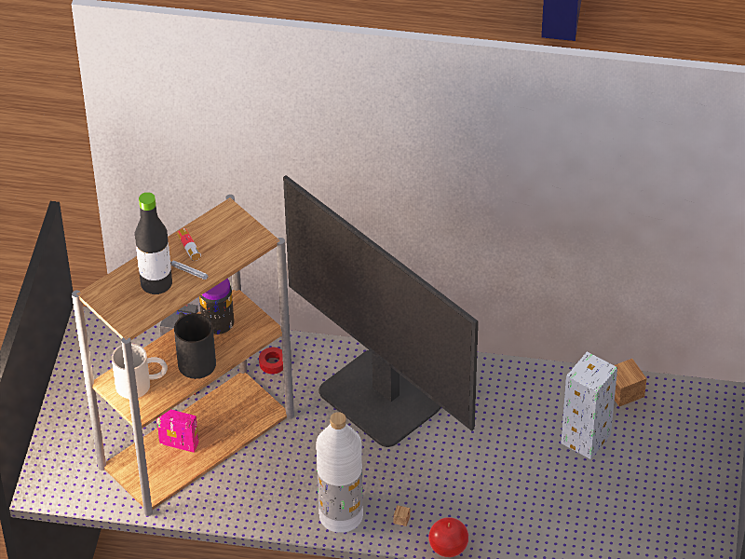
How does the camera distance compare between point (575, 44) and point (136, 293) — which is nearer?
point (136, 293)

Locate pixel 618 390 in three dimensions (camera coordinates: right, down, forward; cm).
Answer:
(50.8, 22.9, 514.8)

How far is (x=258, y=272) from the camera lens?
18.645 ft

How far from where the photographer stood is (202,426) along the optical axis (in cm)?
514.2

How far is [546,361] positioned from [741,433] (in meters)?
0.439

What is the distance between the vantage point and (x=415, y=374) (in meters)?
5.008

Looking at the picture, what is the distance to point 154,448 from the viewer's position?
16.748 ft

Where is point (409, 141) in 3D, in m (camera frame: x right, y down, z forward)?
(0.078, -0.293, 5.288)

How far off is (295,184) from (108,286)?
0.478 metres

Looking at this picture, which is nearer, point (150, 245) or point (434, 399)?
point (150, 245)

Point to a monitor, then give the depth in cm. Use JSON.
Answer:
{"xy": [384, 320], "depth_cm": 498.1}

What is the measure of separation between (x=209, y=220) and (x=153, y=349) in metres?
0.309

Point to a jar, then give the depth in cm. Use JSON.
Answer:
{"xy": [218, 306], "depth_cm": 489.1}

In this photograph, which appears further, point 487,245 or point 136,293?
point 487,245

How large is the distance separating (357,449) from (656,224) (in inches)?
37.53

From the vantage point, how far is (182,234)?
4753 mm

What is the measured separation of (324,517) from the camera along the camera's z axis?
16.267 feet

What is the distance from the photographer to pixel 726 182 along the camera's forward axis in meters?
5.230

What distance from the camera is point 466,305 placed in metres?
5.654
